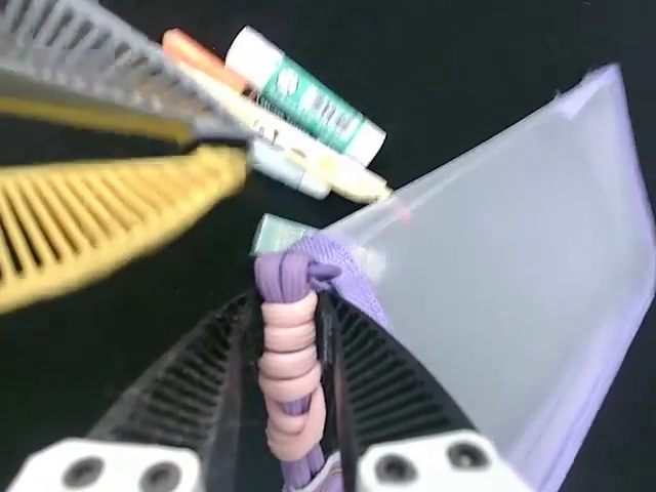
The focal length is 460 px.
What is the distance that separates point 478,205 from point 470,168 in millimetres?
22

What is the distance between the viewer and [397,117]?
238 mm

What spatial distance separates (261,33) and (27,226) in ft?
0.576

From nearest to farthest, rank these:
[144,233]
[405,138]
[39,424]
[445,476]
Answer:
[445,476] → [144,233] → [39,424] → [405,138]

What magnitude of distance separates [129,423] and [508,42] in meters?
0.272

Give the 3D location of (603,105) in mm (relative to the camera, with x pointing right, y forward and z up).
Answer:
(162, 281, 86)

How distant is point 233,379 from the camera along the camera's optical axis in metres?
0.096

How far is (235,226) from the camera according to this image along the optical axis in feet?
0.670

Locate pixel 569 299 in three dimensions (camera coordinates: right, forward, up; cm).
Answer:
(12.7, 25.2, -2.9)

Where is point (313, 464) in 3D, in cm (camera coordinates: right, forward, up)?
(-0.6, 12.7, -6.0)

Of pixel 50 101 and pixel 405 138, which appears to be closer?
pixel 50 101

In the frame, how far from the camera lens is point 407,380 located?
0.092 metres

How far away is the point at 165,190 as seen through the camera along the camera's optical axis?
10.3 cm

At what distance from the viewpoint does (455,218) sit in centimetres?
23.1

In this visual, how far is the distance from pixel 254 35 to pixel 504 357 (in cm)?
20.4

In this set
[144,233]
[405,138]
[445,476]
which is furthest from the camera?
[405,138]

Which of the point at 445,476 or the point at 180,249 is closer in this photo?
the point at 445,476

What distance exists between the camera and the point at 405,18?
250 mm

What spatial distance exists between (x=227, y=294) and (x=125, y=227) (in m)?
0.105

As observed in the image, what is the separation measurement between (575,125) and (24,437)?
1.014 feet

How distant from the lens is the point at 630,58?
291mm

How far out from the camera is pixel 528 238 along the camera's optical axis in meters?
0.244

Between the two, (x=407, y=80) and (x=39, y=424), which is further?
(x=407, y=80)
